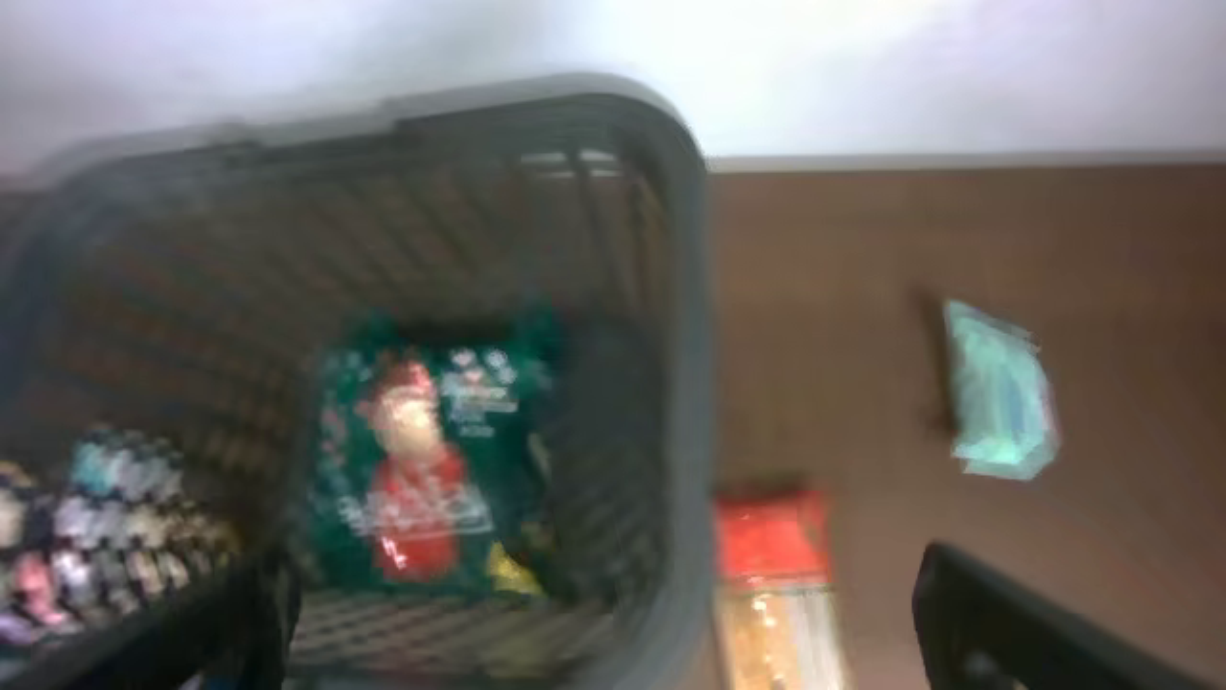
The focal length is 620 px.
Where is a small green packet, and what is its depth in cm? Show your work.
Pixel: (1006, 441)
Edges: (998, 320), (1007, 479)
Span in pixels = sqrt((1007 - 998)**2 + (479 - 320)**2) = 159 px
Actual span ~ 12.2 cm
Depth = focal length * actual span / span in pixels = 620 * 12.2 / 159 = 47.6 cm
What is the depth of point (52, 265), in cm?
39.5
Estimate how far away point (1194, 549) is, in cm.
43.3
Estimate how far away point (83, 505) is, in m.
0.400
